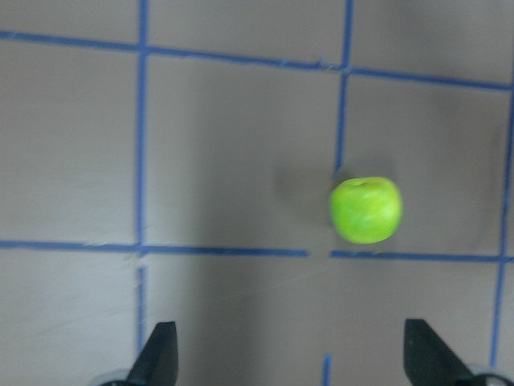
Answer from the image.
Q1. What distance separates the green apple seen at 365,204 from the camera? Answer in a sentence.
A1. The image puts the green apple seen at 365,204 at a depth of 0.411 meters.

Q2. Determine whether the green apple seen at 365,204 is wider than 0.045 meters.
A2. yes

